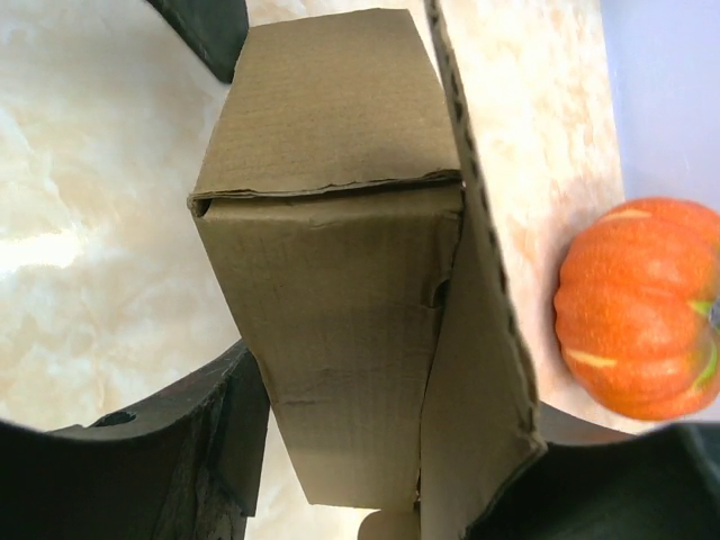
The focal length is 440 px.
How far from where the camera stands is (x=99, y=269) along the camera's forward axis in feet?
0.731

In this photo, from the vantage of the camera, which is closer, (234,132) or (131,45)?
(234,132)

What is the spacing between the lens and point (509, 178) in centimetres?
43.5

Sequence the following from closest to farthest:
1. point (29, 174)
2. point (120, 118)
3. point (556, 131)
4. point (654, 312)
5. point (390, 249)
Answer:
1. point (390, 249)
2. point (29, 174)
3. point (120, 118)
4. point (654, 312)
5. point (556, 131)

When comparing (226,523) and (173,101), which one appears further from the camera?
(173,101)

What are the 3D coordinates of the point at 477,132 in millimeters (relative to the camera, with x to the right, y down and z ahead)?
(109, -131, 406)

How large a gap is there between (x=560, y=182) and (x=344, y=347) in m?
0.469

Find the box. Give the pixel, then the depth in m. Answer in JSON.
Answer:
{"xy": [339, 294], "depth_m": 0.088}

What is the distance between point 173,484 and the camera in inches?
2.51

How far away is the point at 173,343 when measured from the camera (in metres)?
0.244

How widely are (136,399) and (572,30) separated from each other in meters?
0.585

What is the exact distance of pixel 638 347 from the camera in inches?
14.97

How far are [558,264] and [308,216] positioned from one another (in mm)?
471

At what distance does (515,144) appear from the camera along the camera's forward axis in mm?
442

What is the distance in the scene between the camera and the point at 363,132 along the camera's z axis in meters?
0.084

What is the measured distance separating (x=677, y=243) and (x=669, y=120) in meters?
0.249

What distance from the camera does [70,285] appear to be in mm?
215

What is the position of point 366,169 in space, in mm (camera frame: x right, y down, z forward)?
(1, -18, 77)
